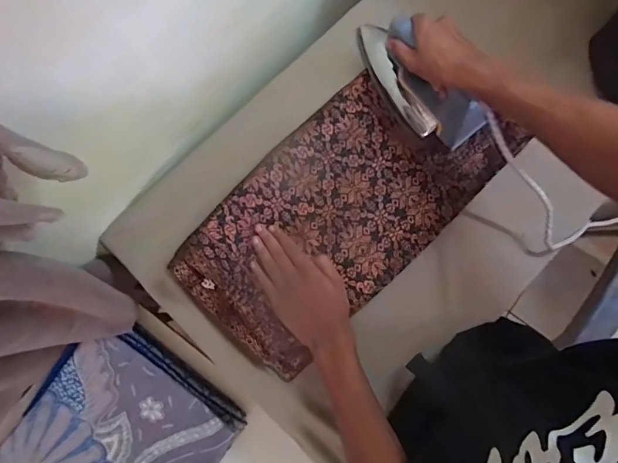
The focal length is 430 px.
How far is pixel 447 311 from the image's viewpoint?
57.3cm

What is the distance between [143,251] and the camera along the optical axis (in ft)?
2.06

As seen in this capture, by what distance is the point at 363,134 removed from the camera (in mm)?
634

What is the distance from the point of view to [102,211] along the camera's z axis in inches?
22.04

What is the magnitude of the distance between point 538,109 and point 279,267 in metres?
0.36

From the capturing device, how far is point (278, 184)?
2.018 feet

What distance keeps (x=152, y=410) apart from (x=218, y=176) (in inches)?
14.84

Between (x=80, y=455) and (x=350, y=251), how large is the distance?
0.52 metres

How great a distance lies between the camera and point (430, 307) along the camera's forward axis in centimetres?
56.9

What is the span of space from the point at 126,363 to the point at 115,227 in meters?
0.22

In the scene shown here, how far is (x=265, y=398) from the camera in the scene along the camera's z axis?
587mm

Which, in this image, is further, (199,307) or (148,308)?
(148,308)

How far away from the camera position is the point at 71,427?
2.186 ft

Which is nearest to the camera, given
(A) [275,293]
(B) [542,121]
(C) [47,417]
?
(B) [542,121]

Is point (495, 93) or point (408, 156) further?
point (408, 156)

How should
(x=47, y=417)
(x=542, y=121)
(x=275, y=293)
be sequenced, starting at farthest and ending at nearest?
1. (x=47, y=417)
2. (x=275, y=293)
3. (x=542, y=121)

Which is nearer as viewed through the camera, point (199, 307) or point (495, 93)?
point (495, 93)

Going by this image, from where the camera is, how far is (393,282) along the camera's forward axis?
57.2 cm

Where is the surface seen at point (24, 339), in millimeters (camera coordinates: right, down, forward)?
(-326, 124, 494)

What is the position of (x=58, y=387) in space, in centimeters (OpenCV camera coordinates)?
(-39.2, 24.4, 67.3)

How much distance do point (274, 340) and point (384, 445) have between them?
18.2 cm

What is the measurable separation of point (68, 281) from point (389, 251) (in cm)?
40.0

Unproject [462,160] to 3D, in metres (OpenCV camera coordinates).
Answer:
(0.222, -0.102, 0.623)
